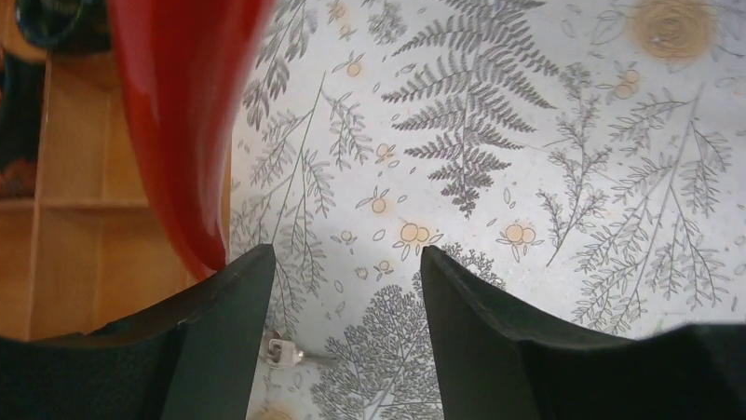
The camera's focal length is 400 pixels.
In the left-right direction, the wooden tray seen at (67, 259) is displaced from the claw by 16.5 centimeters left.
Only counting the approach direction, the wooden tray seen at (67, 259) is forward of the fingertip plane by 4.1 centimeters.
